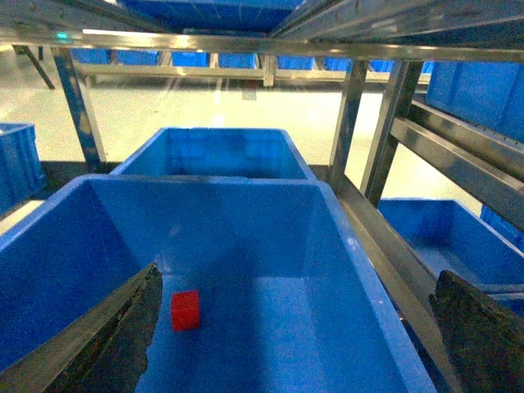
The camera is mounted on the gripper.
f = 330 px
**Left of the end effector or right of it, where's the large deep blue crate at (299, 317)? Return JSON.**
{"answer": "right"}

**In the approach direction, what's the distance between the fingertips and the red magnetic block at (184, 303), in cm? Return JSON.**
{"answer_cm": 23.3}

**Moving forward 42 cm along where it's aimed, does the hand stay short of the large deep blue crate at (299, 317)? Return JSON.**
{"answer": false}

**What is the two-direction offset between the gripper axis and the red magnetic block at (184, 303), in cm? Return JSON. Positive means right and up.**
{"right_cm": -12.4, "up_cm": -26.1}

